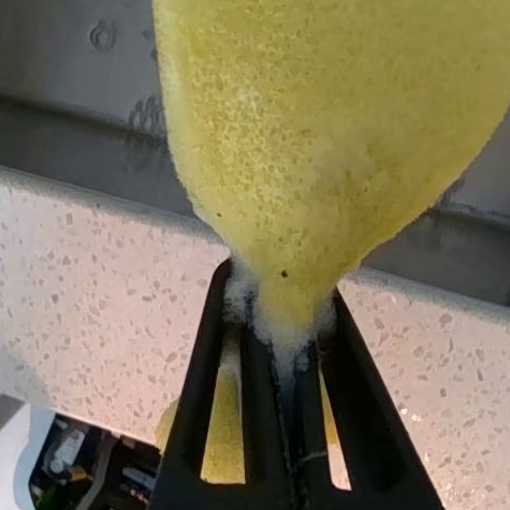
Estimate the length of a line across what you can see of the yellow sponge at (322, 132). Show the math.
True size ≈ 4.7 cm
Edges: (168, 132), (491, 132)
Apparent size = 491 − 168 = 323 px
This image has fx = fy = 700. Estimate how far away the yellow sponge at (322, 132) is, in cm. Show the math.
Distance from the camera = focal length × true size ÷ apparent size = 700 × 4.7 ÷ 323 = 10.2 cm
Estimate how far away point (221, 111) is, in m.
0.098
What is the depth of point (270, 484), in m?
0.083
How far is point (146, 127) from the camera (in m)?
0.493
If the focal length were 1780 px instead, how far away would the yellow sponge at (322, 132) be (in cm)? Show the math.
Distance from the camera = focal length × true size ÷ apparent size = 1780 × 4.7 ÷ 323 = 25.9 cm
